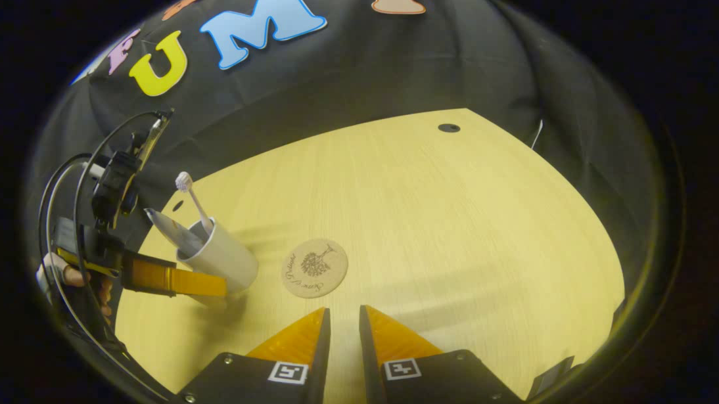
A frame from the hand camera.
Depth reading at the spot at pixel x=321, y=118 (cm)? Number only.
56.4

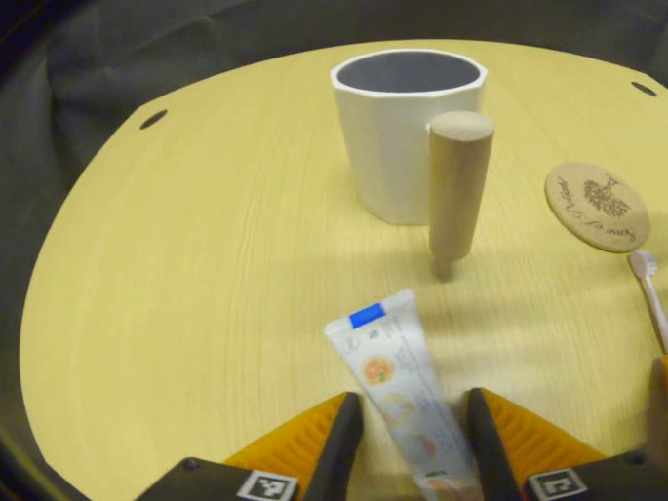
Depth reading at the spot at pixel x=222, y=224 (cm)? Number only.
24.2

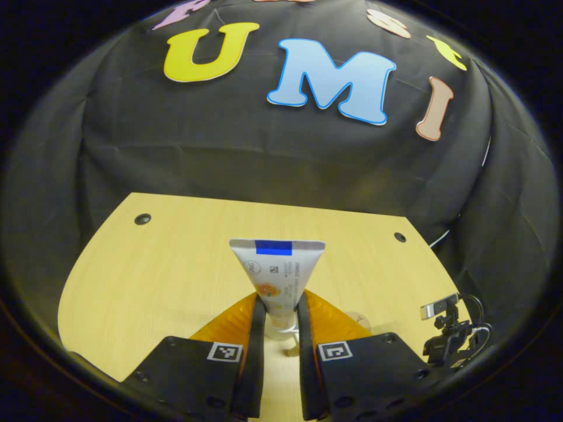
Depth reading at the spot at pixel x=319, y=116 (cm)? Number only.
50.8

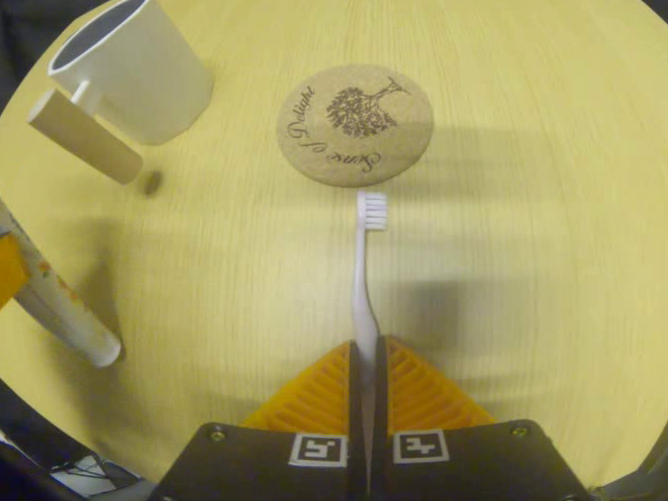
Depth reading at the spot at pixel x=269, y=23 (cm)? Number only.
20.9

